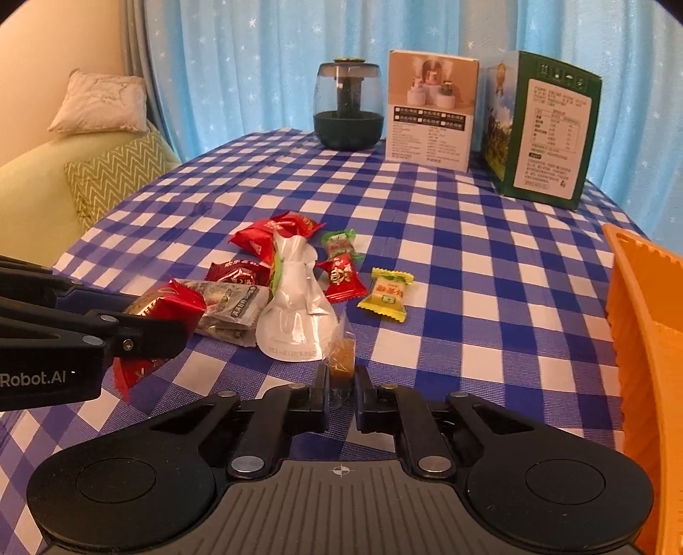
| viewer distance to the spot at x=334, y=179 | 0.399 metres |
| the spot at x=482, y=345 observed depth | 0.194 metres |
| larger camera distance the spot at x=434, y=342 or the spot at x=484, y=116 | The spot at x=484, y=116 |
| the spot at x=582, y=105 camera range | 0.260 metres |
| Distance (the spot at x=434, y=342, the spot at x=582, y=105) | 0.369 metres |
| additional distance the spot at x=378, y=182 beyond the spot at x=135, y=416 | 0.241 metres |
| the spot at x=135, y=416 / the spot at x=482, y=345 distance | 0.223 metres |
